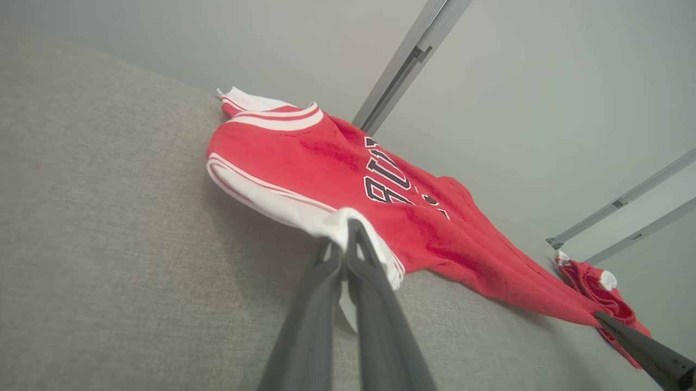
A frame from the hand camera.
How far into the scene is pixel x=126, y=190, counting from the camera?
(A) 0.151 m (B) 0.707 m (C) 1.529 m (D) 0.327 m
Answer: (A)
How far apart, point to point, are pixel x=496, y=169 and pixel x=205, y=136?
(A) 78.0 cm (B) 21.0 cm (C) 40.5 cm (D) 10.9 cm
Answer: (A)
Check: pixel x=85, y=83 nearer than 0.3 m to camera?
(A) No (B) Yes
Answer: (B)
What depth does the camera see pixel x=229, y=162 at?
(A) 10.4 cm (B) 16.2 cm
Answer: (B)
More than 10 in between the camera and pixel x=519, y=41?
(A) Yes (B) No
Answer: (A)
